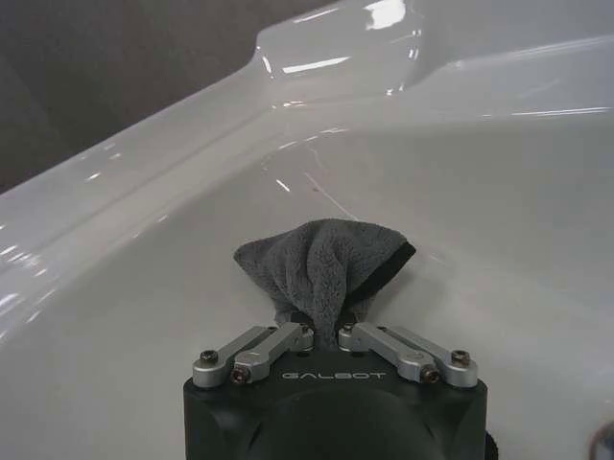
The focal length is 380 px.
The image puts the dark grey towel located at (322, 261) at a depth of 200 millimeters.
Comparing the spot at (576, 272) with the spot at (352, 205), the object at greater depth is the spot at (352, 205).
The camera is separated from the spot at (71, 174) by 322 millimeters.
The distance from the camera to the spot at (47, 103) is 941 millimeters.
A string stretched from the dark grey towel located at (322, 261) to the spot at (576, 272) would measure 145 millimeters.
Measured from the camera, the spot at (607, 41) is 218 millimeters away.
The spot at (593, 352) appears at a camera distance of 202 millimeters.
